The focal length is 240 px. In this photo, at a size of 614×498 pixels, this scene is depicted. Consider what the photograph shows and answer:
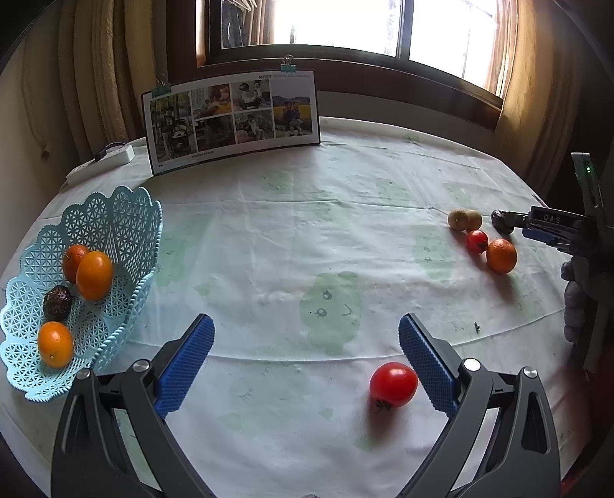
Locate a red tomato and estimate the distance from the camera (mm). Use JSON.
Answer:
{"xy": [393, 384], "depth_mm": 108}

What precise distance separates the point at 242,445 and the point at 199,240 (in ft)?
0.593

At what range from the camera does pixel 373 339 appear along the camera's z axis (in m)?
0.151

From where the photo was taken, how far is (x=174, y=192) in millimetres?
275

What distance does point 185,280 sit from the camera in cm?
17.9

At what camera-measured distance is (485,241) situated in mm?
202

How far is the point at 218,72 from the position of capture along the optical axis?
574mm

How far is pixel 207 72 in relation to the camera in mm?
567

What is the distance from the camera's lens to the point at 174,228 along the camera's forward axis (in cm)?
22.3

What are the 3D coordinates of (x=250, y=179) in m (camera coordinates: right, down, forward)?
(-0.072, -0.094, 0.294)

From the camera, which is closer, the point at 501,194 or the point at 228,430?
the point at 228,430

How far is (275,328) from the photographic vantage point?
6.13 inches

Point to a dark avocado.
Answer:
[58, 302]

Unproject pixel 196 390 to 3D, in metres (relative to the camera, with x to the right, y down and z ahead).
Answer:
(-0.069, 0.089, 0.119)

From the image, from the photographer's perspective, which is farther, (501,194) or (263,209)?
(501,194)

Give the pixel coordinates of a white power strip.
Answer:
(101,162)

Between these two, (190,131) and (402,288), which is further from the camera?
(190,131)

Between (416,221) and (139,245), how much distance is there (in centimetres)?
29.2

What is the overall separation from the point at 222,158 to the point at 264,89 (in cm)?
13.5

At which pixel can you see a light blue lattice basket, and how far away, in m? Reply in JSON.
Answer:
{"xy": [114, 230], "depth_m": 0.188}

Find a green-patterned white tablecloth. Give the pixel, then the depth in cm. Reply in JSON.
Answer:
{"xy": [307, 214], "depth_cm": 24.5}

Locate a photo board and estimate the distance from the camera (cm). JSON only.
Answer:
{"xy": [232, 117], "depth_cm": 32.1}

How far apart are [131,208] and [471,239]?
356 millimetres
